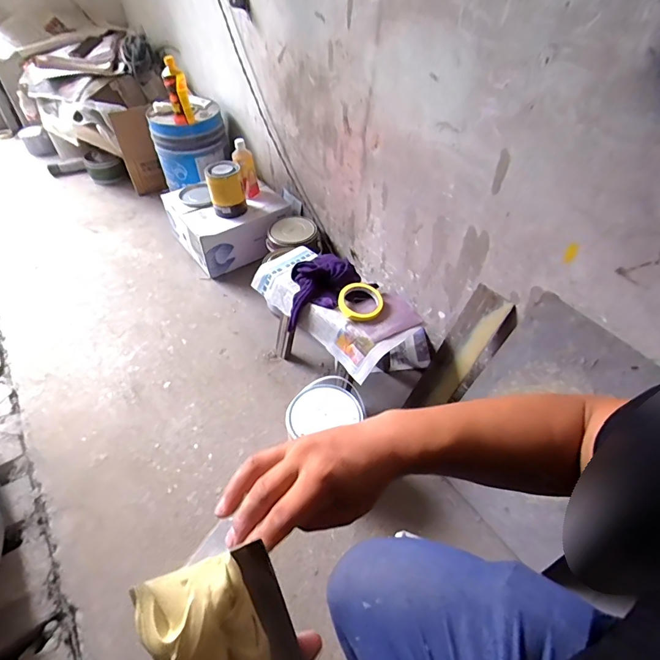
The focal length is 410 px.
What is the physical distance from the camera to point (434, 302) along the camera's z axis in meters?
1.02

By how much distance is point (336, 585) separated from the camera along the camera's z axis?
55.3 centimetres

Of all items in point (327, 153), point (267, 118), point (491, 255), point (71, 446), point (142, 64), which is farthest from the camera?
point (142, 64)

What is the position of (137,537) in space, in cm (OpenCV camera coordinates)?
(-38.4, 41.5, 80.9)

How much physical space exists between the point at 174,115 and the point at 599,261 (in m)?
1.36

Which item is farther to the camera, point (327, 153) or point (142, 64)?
point (142, 64)

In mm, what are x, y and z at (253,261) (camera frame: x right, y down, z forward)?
(-253, -229, 1347)

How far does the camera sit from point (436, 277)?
95.9 centimetres

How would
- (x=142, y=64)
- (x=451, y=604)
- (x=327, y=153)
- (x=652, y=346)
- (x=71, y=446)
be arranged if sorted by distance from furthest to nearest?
(x=142, y=64)
(x=327, y=153)
(x=71, y=446)
(x=652, y=346)
(x=451, y=604)

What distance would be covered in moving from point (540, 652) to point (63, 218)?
6.315ft

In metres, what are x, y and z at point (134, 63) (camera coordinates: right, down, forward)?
(-0.849, -1.157, 1.759)

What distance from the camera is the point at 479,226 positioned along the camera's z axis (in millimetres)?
818

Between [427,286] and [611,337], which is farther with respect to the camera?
[427,286]

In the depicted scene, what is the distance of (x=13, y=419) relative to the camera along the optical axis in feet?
3.28

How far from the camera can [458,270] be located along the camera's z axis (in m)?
0.90

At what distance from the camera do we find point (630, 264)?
60.3 centimetres

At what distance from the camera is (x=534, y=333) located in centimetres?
76.1

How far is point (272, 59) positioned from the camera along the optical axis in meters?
1.15

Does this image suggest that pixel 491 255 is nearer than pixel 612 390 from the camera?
No

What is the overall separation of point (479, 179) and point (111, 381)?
99.1cm

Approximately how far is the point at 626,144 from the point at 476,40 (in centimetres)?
28.9

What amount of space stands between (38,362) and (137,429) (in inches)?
15.51

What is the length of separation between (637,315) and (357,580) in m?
0.58
